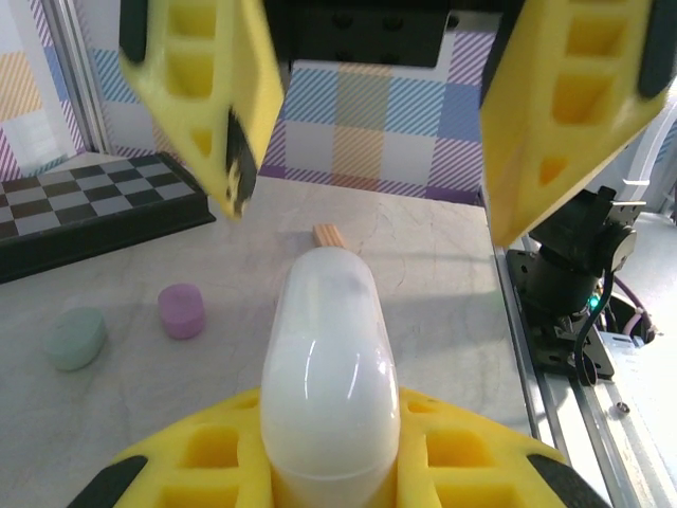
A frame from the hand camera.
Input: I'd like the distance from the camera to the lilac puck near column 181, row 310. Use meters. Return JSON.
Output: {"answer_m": 0.387}
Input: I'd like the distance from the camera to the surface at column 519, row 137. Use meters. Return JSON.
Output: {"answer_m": 0.088}
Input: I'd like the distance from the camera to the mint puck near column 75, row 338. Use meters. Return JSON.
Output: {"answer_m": 0.350}
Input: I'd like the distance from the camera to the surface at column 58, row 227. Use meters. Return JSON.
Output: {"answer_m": 0.464}
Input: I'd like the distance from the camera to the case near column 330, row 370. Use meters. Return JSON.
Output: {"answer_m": 0.058}
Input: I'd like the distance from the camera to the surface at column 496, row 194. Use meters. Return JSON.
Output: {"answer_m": 0.100}
